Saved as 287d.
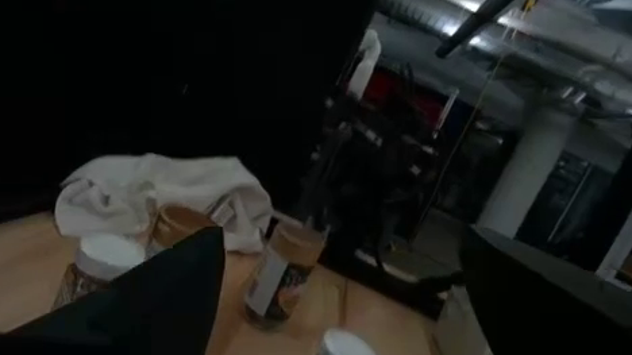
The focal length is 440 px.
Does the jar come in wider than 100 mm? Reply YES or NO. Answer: NO
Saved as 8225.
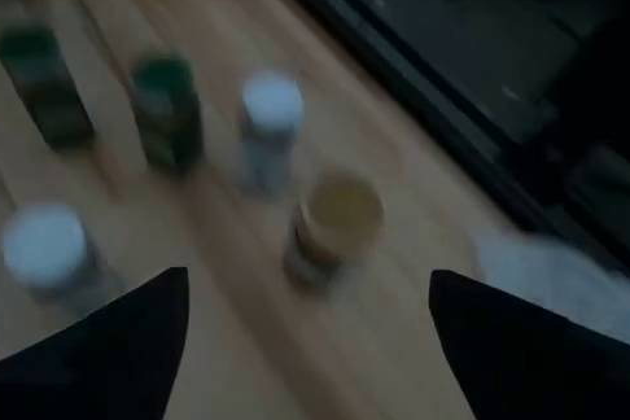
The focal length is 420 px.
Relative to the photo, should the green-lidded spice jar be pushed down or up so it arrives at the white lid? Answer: down
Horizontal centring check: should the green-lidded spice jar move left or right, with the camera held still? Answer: right
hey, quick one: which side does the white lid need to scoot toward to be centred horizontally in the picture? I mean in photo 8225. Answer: right
